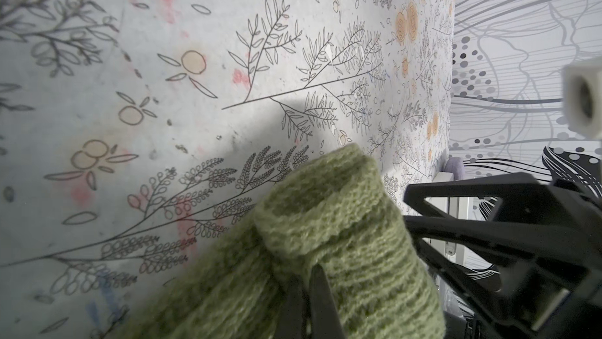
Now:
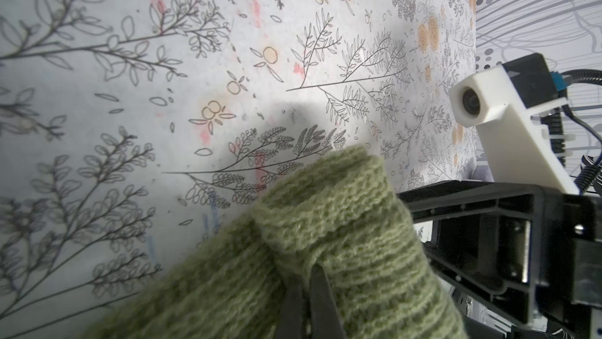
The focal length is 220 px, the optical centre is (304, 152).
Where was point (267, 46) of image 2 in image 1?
[188, 49]
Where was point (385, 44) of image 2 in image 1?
[358, 38]
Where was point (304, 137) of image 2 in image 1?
[251, 164]
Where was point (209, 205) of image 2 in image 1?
[98, 289]
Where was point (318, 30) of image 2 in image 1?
[269, 23]
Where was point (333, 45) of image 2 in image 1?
[291, 43]
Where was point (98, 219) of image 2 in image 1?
out of view
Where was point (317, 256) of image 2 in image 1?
moved
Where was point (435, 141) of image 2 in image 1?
[410, 140]
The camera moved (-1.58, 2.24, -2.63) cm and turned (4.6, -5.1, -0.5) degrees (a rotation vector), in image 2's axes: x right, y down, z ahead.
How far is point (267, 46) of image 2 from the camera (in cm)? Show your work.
Match in image 1: (188, 49)
Lens distortion: small, but non-square pixels can throw off triangulation
Estimated depth ≈ 11.3 cm
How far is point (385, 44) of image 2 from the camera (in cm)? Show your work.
Match in image 1: (358, 38)
Lens distortion: small, but non-square pixels can throw off triangulation
Estimated depth ≈ 19.7 cm
